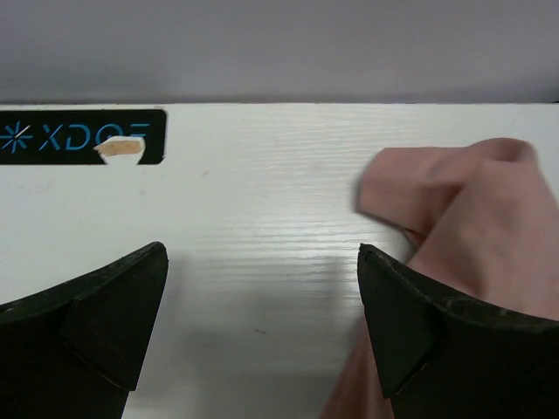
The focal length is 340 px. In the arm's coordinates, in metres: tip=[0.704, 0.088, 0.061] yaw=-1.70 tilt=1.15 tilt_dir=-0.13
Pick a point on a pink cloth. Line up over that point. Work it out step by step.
Pink cloth: at (476, 205)
Going straight down, the gripper lands at: (263, 261)
Error right in the image: about 0.091 m
Error up in the image: about 0.017 m
Image right, in the arm's axes = (cos(yaw), sin(yaw)) = (cos(-1.70), sin(-1.70)) = (-0.129, -0.992)
Image up, in the arm's axes = (-sin(yaw), cos(yaw)) = (0.992, -0.129)
Move = error right * image right + error up * image up = 0.091 * (-0.129, -0.992) + 0.017 * (0.992, -0.129) = (0.005, -0.092) m
Goal = tip + move = (0.704, 0.088) + (0.005, -0.092) = (0.709, -0.004) m
Length of the move = sqrt(0.005^2 + (-0.092)^2) = 0.092 m
Lined up already (within 0.02 m)? 0.092 >= 0.02, so no
